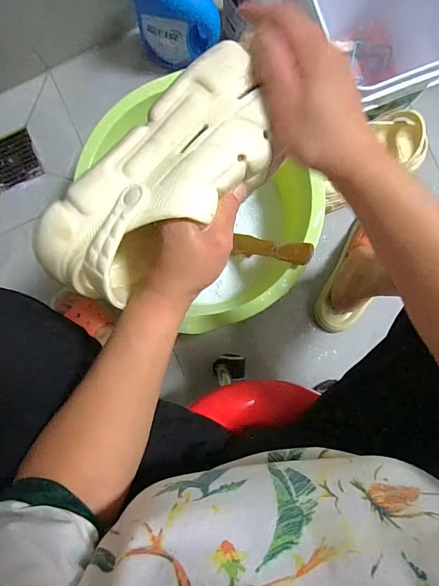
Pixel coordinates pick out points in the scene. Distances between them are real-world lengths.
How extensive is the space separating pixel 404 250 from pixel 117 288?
24.4 cm

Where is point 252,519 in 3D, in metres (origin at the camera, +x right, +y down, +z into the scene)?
(0.021, 0.144, 0.226)

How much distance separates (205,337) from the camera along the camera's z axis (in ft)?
2.355

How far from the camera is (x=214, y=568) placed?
0.648 ft

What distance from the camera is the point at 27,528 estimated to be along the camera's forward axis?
0.219 metres

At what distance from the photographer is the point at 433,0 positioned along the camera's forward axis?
600mm

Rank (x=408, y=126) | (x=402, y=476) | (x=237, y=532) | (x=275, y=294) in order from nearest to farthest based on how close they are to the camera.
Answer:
(x=237, y=532) → (x=402, y=476) → (x=275, y=294) → (x=408, y=126)

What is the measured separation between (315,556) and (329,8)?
89.3 centimetres

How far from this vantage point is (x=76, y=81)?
0.762 meters

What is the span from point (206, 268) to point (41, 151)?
0.642 meters

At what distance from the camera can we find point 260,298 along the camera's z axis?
56.2 centimetres

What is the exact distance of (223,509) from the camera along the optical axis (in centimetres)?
23.5

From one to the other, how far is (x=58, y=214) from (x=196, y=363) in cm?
47.9

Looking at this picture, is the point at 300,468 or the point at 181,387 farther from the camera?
the point at 181,387

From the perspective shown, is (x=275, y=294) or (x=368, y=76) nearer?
(x=275, y=294)

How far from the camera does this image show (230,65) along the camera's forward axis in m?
0.291

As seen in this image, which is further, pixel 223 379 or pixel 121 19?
pixel 121 19

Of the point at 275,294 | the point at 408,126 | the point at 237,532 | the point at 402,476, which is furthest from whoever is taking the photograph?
the point at 408,126

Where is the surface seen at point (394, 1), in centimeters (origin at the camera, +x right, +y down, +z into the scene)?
(28.8, -47.7, 66.3)

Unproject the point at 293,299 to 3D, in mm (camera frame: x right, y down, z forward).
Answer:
(138, 16, 709)

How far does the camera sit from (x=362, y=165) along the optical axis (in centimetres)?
26.9

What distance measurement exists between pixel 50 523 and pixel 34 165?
0.727 m

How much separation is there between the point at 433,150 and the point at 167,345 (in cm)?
71.1
